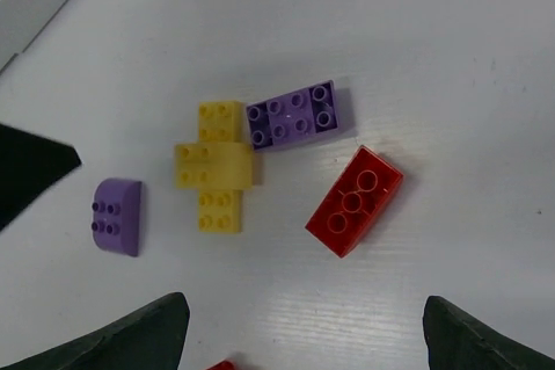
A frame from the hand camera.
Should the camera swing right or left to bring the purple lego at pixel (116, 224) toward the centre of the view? left
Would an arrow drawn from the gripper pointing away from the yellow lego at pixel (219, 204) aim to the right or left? right
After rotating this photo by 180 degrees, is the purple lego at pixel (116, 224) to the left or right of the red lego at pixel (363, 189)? right
